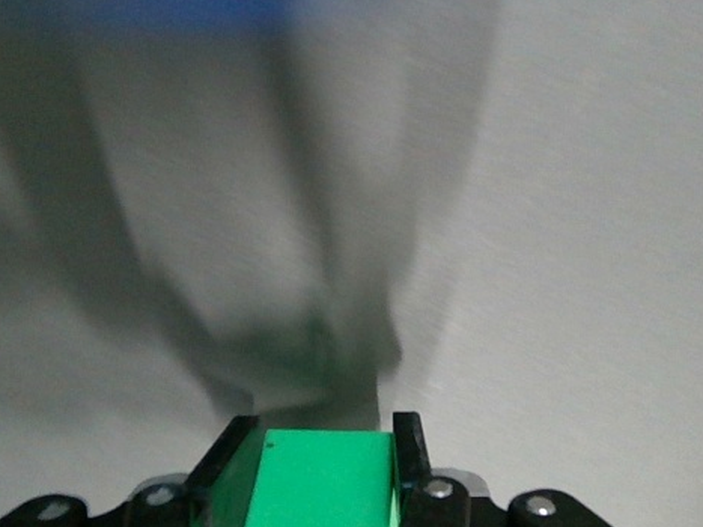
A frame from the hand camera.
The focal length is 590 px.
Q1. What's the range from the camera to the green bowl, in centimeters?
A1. I can't tell, because I don't see any green bowl.

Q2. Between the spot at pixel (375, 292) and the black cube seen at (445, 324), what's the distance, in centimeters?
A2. I can't find the black cube in this picture.

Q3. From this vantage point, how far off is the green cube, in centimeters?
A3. 12.8 centimetres or so.

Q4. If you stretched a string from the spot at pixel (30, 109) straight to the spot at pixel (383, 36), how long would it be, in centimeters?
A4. I'd say 6.2 centimetres.

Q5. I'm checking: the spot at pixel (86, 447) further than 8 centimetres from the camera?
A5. Yes.

